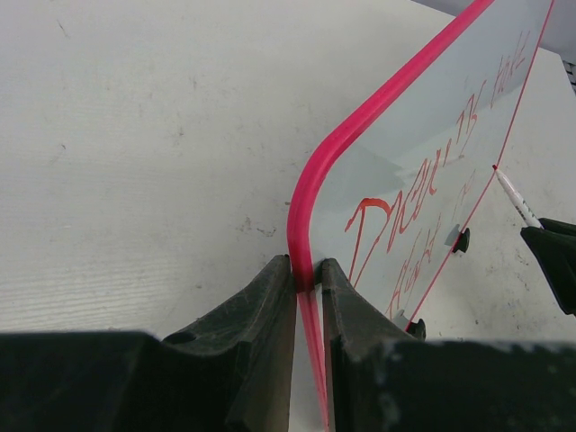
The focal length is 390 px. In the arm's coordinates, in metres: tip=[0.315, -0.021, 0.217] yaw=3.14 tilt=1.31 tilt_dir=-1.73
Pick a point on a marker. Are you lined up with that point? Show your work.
Marker: pixel (533, 222)
Spot straight below the gripper: (191, 324)
Offset right in the image ≈ 0.264 m
Offset up in the image ≈ 0.092 m
Image right, in the arm's axes = (cos(yaw), sin(yaw)) = (cos(3.14), sin(3.14)) = (-1.000, 0.002)
Image up, in the arm's axes = (-sin(yaw), cos(yaw)) = (-0.002, -1.000)
Move = offset right × image right + offset up × image up = 0.264 × (-1.000, 0.002) + 0.092 × (-0.002, -1.000) = (-0.264, -0.091) m
Goal = tip + move = (0.315, -0.021) + (-0.264, -0.091) = (0.051, -0.112) m
Distance to move = √((-0.264)² + (-0.091)²) = 0.279 m
Lined up (within 0.02 m)? 0.279 ≥ 0.02, so no
